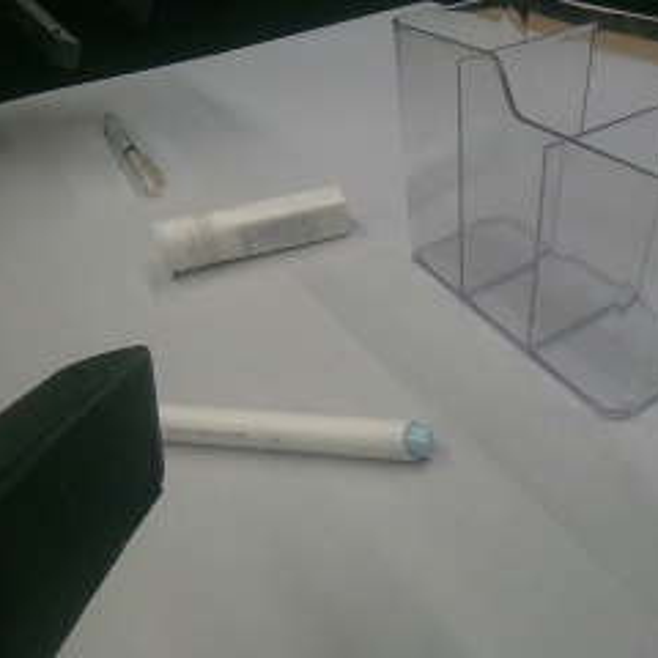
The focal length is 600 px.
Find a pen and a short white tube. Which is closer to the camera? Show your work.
Pen: at (209, 426), depth: about 19.4 cm
Short white tube: at (264, 226), depth: about 27.7 cm
Compare the depths: 19.4 < 27.7
Answer: pen
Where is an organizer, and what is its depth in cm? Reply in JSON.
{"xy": [610, 127], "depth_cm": 17.7}
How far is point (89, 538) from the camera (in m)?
0.068
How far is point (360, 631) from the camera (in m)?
0.149
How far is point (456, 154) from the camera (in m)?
0.208
